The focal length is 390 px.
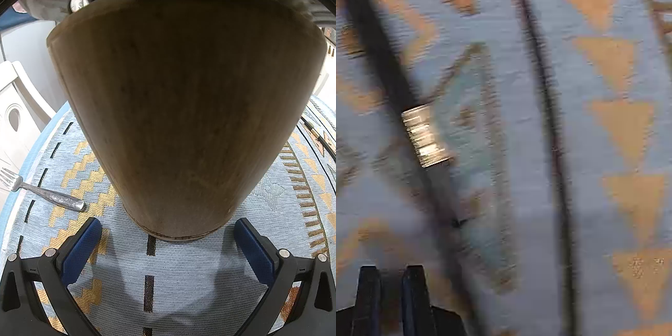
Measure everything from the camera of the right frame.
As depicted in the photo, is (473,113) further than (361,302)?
Yes

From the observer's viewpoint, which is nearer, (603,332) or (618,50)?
(603,332)

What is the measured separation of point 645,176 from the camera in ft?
0.460

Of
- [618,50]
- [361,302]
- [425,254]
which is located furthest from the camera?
[618,50]

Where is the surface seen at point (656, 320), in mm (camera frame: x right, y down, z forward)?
(60, 53, 130)

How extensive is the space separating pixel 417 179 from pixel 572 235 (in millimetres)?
56

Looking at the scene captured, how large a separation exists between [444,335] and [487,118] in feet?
0.244

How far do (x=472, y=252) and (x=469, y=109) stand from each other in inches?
1.92

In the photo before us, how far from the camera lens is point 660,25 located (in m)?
0.156

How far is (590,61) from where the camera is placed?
0.146m

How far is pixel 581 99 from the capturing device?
0.142 metres

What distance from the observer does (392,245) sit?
122mm

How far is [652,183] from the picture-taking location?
0.459ft

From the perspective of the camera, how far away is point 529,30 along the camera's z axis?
14.5 cm

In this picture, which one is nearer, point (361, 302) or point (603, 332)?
point (361, 302)

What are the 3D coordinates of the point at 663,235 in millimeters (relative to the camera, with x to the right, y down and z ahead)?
(61, 24, 137)

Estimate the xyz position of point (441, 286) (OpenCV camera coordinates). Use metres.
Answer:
(-0.019, 0.038, 0.122)

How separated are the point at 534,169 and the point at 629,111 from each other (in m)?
0.045

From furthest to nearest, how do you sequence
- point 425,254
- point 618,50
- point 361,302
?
1. point 618,50
2. point 425,254
3. point 361,302

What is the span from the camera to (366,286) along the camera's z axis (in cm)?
10.3

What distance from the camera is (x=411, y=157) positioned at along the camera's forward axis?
12.9cm

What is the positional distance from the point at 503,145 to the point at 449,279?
0.048m
